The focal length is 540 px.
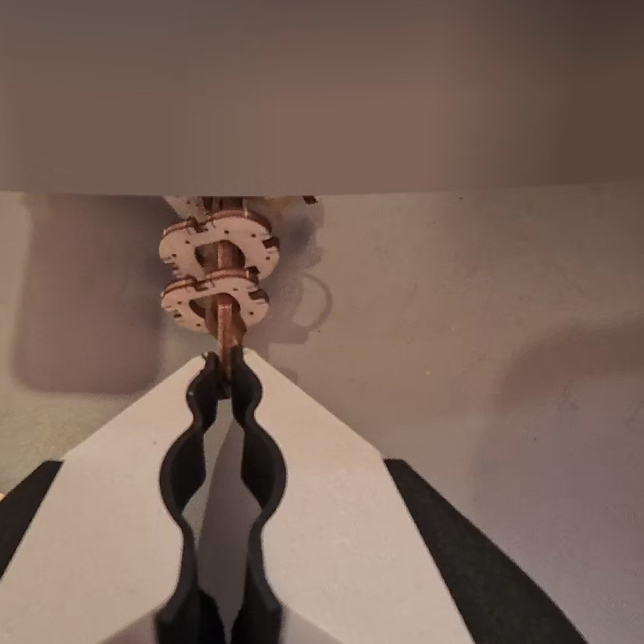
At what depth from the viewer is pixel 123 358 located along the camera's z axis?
0.17 meters

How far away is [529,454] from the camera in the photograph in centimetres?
17.4

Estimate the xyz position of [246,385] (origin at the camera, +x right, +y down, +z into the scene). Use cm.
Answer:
(-1.7, 1.5, 11.9)

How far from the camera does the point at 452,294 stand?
20.3cm

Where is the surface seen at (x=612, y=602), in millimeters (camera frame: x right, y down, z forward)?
(80, 79, 154)

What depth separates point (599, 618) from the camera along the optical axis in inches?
5.94

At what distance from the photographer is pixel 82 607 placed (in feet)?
0.20

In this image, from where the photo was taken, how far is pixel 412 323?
19.5 cm

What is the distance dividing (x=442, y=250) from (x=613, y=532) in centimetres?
10.8

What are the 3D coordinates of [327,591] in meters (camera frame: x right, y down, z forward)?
(0.001, 0.037, 0.069)

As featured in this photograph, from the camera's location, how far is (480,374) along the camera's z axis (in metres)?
0.19

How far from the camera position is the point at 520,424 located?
0.589ft

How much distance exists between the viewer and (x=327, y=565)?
0.239ft
